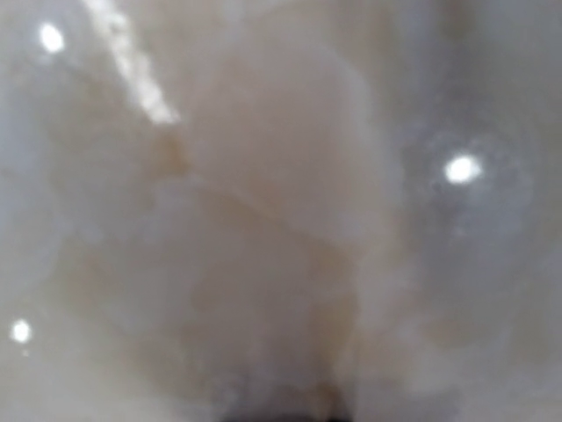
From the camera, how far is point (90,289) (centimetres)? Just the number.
7.1
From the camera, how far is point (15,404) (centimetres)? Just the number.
8.9
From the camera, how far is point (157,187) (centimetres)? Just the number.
6.1
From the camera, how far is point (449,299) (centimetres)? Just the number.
7.2
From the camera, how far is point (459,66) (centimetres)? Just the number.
5.2
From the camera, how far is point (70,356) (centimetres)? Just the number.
7.9
